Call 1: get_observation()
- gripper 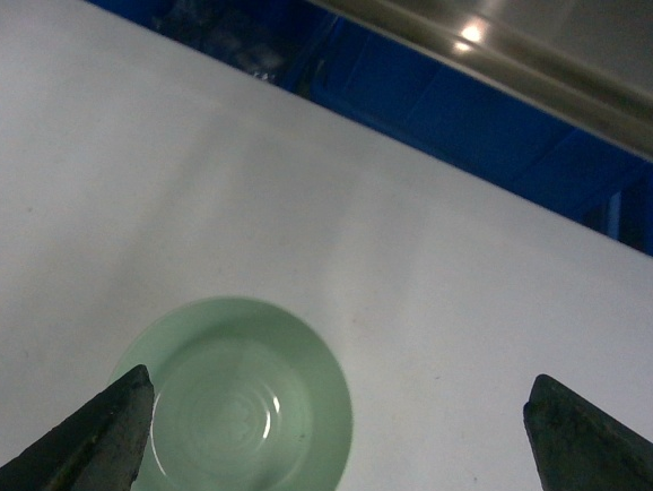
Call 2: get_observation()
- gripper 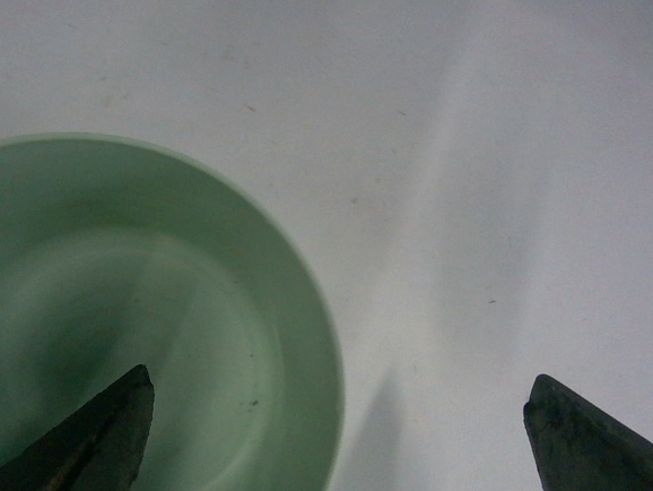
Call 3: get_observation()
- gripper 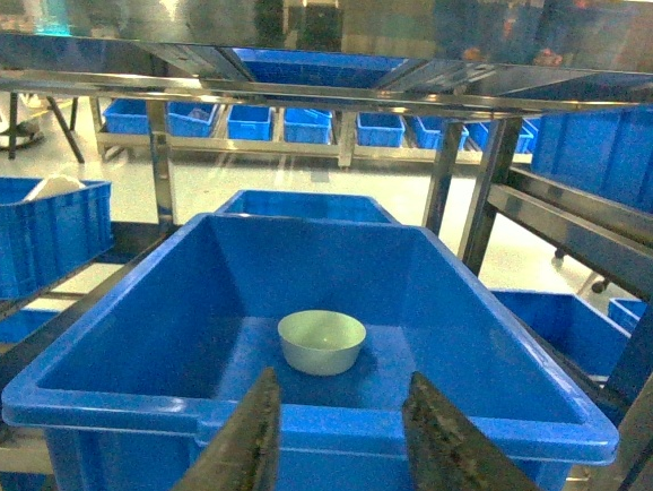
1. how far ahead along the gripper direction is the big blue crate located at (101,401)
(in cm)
10.5 cm.
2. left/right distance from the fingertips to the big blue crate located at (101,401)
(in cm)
12.1 cm to the left.
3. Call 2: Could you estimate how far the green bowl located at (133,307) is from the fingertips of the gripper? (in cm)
6.9 cm.
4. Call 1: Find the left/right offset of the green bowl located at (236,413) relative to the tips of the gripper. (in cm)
4.5 cm to the left.
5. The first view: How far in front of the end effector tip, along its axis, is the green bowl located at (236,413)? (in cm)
9.8 cm.
